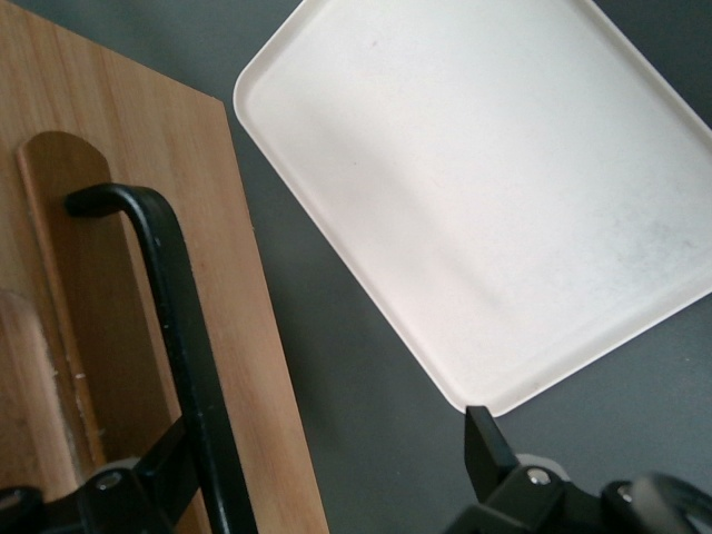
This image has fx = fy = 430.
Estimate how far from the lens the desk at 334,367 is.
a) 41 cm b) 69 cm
a
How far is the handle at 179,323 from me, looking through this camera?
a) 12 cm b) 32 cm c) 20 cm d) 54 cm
a
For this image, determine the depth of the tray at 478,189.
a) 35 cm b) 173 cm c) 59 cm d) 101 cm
a
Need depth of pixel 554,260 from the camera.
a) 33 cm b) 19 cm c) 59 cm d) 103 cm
a
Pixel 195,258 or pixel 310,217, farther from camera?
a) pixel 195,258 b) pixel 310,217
b
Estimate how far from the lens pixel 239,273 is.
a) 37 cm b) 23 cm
b
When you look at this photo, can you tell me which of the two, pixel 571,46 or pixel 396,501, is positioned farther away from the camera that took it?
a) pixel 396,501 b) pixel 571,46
a
